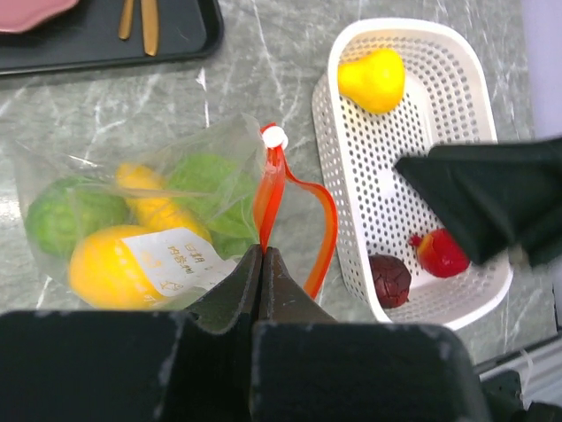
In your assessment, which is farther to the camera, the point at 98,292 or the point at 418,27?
the point at 418,27

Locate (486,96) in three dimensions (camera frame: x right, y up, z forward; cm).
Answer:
(26.4, 14.8, 44.3)

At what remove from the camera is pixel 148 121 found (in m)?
0.357

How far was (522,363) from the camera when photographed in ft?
1.866

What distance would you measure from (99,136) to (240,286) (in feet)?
1.008

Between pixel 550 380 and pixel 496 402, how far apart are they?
0.659 feet

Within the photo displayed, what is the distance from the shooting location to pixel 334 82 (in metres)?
0.348

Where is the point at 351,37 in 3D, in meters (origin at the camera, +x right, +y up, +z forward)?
(0.075, 0.182, 0.363)

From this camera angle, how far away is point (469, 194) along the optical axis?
18.7cm

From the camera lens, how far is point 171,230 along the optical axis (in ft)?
0.847

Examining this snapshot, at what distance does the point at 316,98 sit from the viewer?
40.3cm

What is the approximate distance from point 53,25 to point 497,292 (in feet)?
1.878

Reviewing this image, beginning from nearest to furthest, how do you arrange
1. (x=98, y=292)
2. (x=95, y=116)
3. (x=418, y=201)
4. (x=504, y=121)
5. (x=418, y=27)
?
(x=98, y=292) → (x=95, y=116) → (x=418, y=27) → (x=418, y=201) → (x=504, y=121)

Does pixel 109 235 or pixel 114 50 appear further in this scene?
pixel 114 50

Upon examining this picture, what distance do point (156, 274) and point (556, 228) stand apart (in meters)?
0.229

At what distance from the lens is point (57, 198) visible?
0.918ft

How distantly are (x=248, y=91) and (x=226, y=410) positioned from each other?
1.261ft

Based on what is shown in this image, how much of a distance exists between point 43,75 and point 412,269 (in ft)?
1.589

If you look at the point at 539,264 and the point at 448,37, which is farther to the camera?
the point at 448,37

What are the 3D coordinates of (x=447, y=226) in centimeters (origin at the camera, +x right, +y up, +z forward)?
(9.5, -0.9, 19.8)

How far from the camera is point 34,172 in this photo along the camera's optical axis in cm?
31.4

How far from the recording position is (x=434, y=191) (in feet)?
0.653

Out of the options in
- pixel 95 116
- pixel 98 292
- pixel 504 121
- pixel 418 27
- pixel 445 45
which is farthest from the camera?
pixel 504 121
